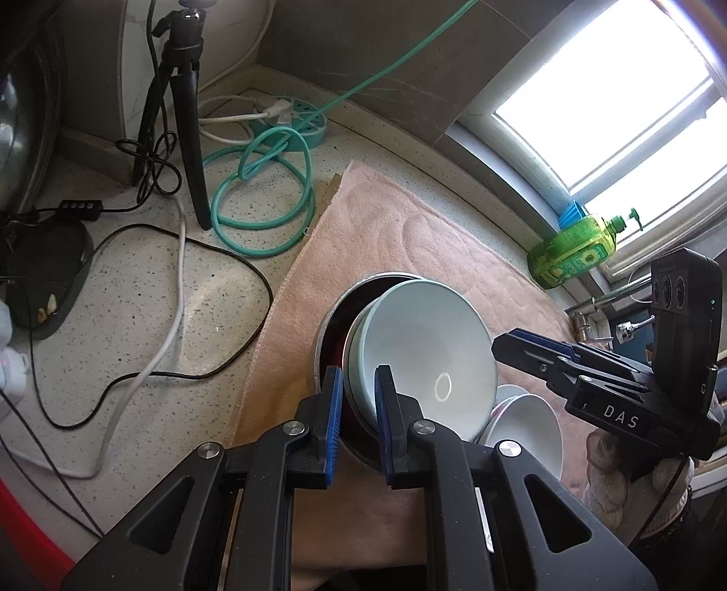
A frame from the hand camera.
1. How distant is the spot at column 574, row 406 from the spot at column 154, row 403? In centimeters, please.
29 centimeters
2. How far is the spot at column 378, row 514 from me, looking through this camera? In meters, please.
0.20 meters
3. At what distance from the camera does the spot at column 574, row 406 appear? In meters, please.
0.10 meters
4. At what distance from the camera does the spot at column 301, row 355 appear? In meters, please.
0.22 meters
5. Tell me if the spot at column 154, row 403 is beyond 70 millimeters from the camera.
yep
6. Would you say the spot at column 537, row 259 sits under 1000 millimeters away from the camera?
yep
